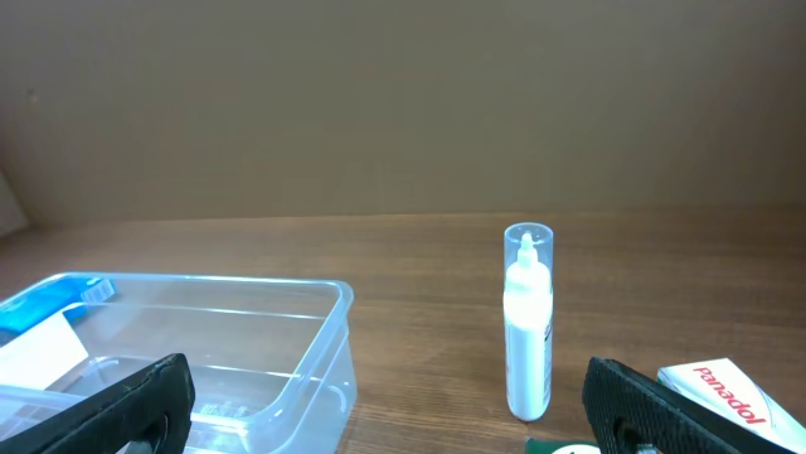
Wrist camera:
Q1. Is the container at [258, 329] on the left or right of the gripper as seen in the photo? Reply in plain English.
A1. Should be left.

Q2. how far ahead along the gripper direction is the container at [258, 329]
Reply in plain English.
A2. 20.4 cm from the fingertips.

